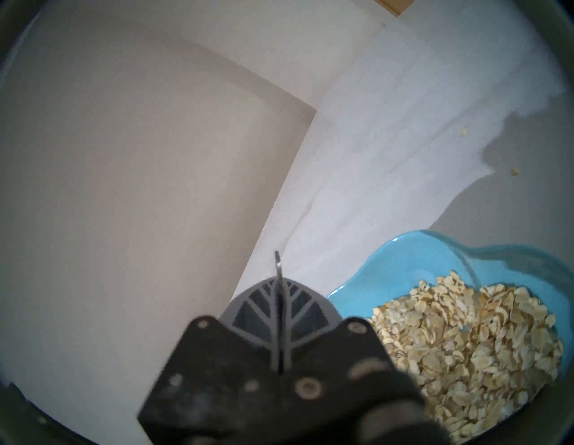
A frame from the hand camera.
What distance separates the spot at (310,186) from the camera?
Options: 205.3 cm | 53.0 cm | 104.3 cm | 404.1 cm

53.0 cm

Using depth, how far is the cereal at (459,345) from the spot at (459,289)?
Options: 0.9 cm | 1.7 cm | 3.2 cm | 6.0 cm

3.2 cm

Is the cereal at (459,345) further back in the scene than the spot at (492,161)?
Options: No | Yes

No

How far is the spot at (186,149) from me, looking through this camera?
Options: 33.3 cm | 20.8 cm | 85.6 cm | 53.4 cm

85.6 cm

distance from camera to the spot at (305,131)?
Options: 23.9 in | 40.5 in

40.5 in

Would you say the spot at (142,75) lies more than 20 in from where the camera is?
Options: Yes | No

Yes

